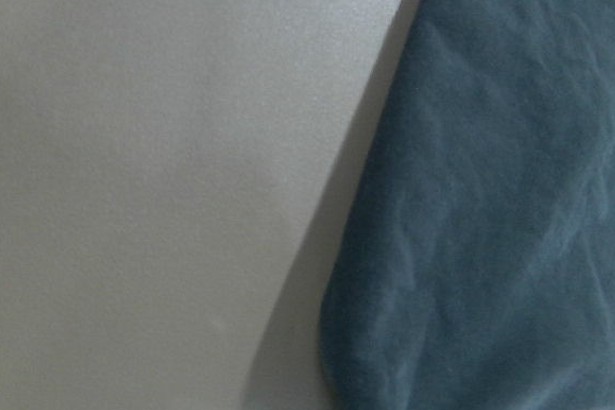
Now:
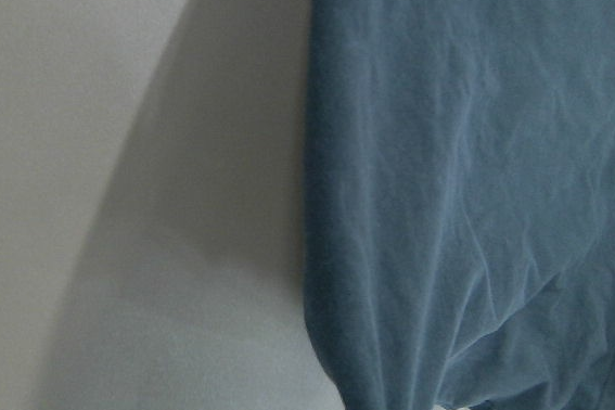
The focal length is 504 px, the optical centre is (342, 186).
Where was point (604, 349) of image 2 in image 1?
out of view
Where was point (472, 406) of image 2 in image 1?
out of view
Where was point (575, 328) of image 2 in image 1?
out of view
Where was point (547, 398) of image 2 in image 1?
out of view
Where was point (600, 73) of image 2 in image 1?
out of view
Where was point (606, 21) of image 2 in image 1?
out of view
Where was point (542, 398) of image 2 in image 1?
out of view
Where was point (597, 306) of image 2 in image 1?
out of view
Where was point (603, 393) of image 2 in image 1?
out of view
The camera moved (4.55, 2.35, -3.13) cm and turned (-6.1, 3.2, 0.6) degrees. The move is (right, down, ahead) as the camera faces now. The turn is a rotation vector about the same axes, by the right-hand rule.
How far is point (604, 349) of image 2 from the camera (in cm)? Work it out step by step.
Match in image 1: out of view, so can't triangulate
Depth by eye ≈ 31.2 cm
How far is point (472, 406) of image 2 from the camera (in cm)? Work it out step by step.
Match in image 1: out of view, so can't triangulate
Depth by eye ≈ 24.2 cm
